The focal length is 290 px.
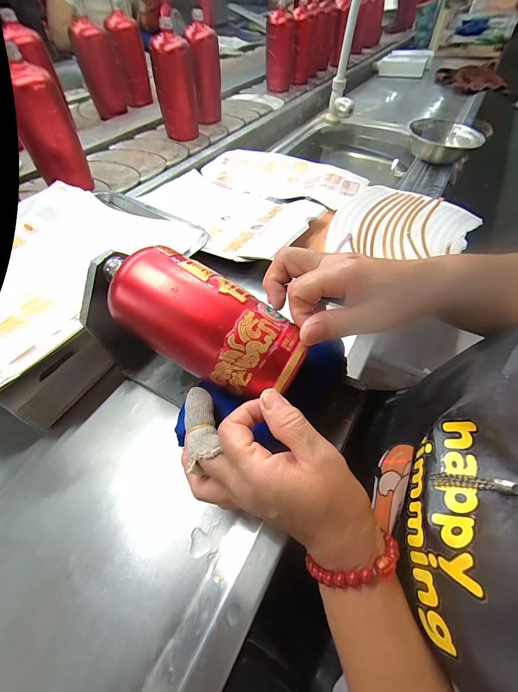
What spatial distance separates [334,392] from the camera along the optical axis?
0.958 ft

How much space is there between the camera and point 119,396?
32.1 centimetres

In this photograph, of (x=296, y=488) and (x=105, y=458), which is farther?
(x=105, y=458)

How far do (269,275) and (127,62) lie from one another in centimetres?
95.5

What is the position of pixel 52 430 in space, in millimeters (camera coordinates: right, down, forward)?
(-215, 88, 301)

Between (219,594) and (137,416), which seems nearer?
(219,594)

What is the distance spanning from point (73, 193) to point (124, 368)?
33.3 centimetres

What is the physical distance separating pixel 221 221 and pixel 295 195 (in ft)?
0.522

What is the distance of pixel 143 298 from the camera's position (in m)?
0.238

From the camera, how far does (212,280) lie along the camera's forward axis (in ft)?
0.751

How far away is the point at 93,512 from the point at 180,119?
2.667ft

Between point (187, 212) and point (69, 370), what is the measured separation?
0.384m

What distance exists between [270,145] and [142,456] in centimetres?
87.3

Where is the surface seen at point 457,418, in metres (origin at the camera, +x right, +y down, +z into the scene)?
(0.127, 0.047, 0.180)

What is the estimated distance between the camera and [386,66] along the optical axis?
129.3 cm

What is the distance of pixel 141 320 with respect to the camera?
0.779ft

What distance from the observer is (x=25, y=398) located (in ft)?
0.891

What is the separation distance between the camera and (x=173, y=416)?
0.994 feet

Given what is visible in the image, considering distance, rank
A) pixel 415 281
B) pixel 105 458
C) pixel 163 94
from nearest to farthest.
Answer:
1. pixel 415 281
2. pixel 105 458
3. pixel 163 94

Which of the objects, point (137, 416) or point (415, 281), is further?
point (137, 416)

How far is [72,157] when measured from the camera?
0.509 metres

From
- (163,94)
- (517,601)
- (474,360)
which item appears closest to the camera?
(517,601)

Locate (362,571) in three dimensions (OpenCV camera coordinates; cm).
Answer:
(5.9, 12.9, 16.0)
